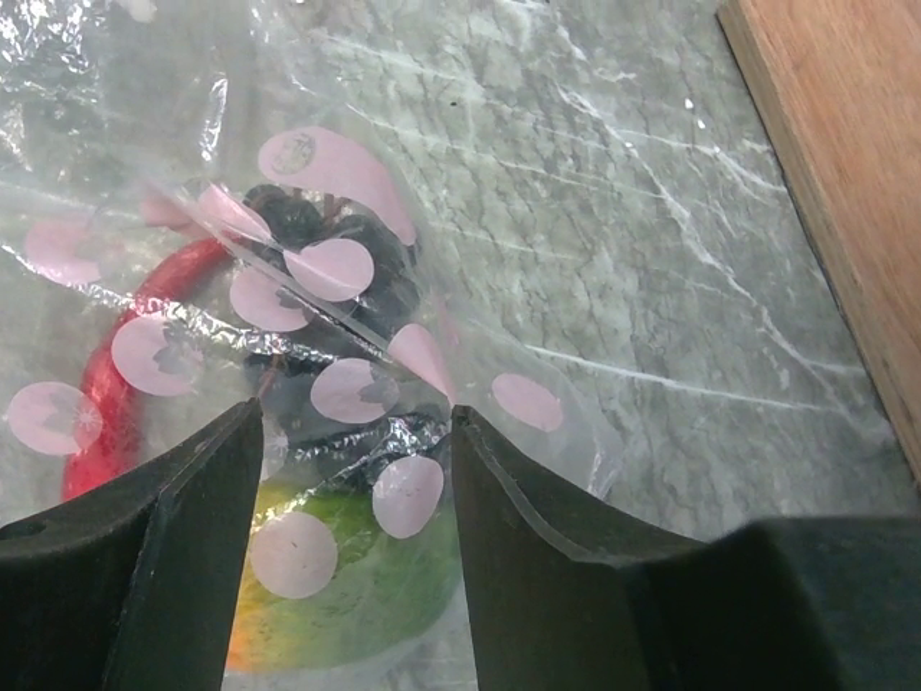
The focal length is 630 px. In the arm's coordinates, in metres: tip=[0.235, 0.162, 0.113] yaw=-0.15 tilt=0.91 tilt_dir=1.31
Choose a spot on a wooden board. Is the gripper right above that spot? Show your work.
Wooden board: at (859, 65)
Going straight down, the gripper lands at: (337, 405)
Error right in the image ≈ 0.237 m
Error up in the image ≈ 0.148 m
Image right, in the arm's axes = (cos(yaw), sin(yaw)) = (cos(-0.15), sin(-0.15)) = (0.989, -0.149)
Image up, in the arm's axes = (-sin(yaw), cos(yaw)) = (0.149, 0.989)
Move = error right · image right + error up · image up = 0.237 · (0.989, -0.149) + 0.148 · (0.149, 0.989) = (0.256, 0.111) m
Goal = tip + move = (0.235, 0.162) + (0.256, 0.111) = (0.491, 0.273) m
Length of the move = √(0.256² + 0.111²) = 0.279 m
Lined up (within 0.02 m)? 0.279 ≥ 0.02, so no
